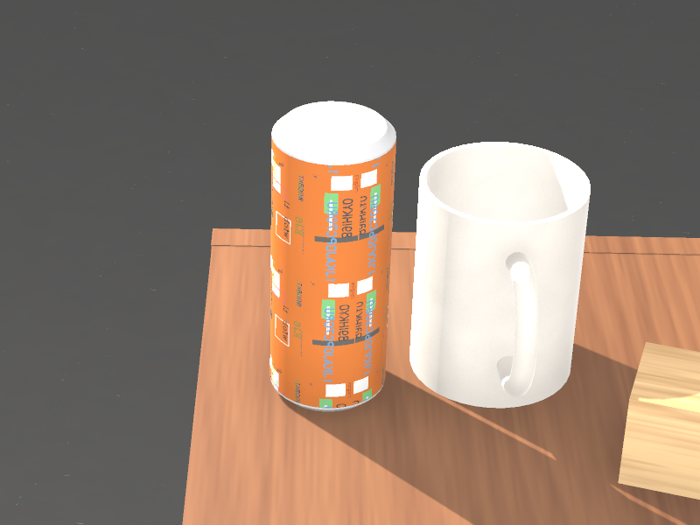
The mug at pixel (497,272) vs pixel (23,164): is the first one farther from the camera? (yes/no) Answer: No
What distance is the can at pixel (331,254) from the camera at? A rough figure will do. Answer: 0.8 meters
need distance the mug at pixel (497,272) to pixel (23,164)
A rough figure will do. Answer: 3.0 meters
